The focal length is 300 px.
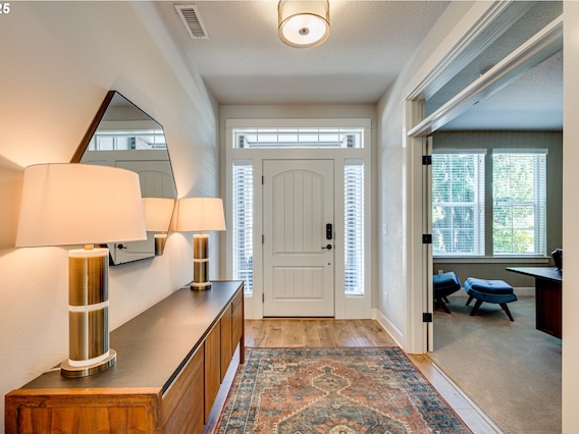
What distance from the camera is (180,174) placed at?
7.98 feet

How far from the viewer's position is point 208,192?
3.25m

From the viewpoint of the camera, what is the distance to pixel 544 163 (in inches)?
195

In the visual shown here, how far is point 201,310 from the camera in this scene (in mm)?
1739

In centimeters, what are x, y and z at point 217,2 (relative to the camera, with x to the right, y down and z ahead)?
(-49, -146, 201)

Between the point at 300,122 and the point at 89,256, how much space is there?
3152 mm

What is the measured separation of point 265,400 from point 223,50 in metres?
2.82

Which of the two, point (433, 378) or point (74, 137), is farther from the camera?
point (433, 378)

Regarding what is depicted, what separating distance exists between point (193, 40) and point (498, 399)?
11.7ft

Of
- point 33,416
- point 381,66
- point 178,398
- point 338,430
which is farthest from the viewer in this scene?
point 381,66

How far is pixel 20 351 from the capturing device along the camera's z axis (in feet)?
3.26

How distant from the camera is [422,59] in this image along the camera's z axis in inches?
97.8

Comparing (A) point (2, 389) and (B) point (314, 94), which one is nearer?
(A) point (2, 389)

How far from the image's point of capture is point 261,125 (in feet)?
12.4

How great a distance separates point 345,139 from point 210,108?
169 centimetres

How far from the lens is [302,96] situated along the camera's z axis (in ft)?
11.6

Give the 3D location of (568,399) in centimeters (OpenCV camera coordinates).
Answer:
(111, 73, 118)

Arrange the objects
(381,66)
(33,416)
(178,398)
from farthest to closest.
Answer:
(381,66) → (178,398) → (33,416)

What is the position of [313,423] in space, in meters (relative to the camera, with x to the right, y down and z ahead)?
(0.15, 1.27, 1.82)

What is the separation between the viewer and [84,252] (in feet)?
3.32

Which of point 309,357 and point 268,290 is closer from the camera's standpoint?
point 309,357

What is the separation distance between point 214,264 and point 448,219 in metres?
3.87

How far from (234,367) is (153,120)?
205 cm
